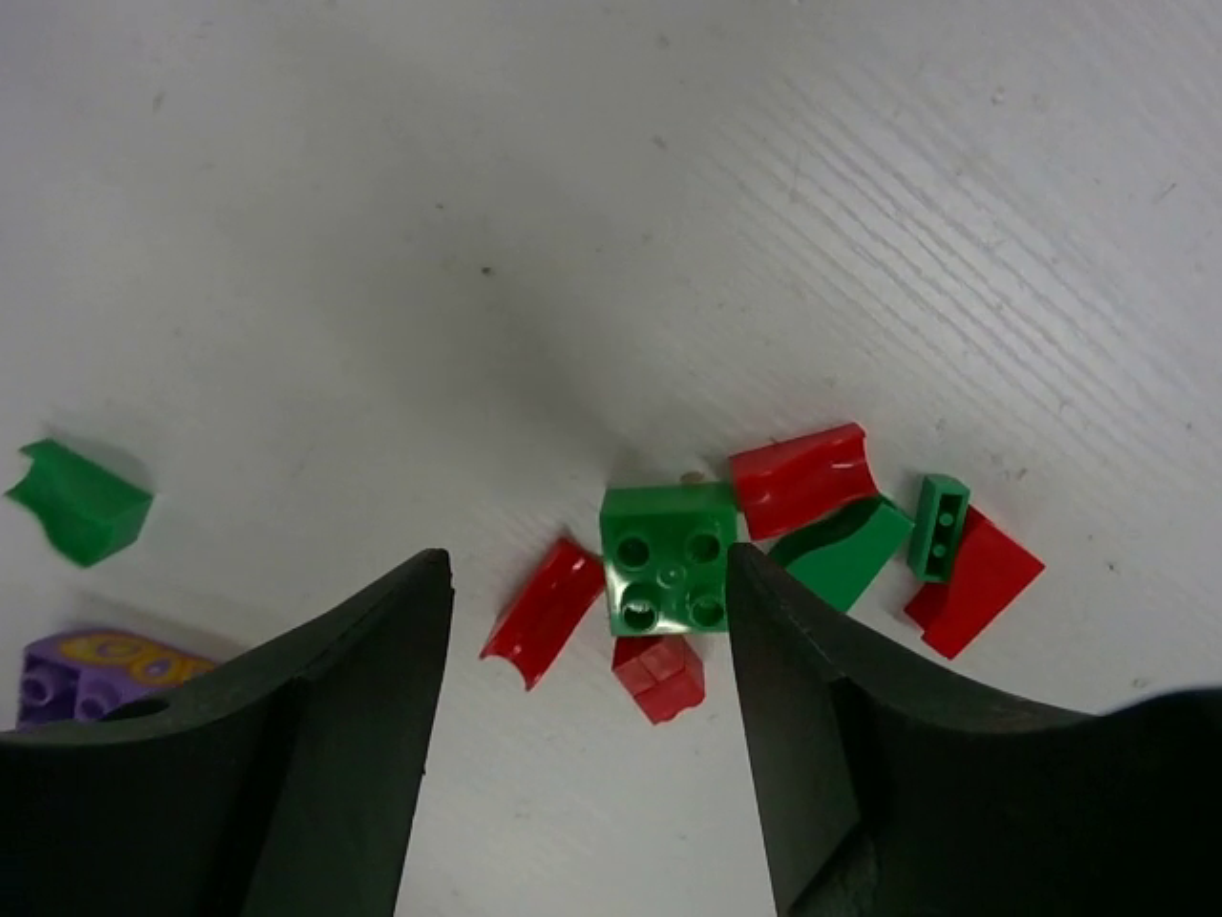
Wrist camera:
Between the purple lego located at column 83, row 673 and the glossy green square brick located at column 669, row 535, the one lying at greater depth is the purple lego.
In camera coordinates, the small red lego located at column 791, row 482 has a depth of 17.3 cm.
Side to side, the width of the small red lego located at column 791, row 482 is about 1.9 cm.
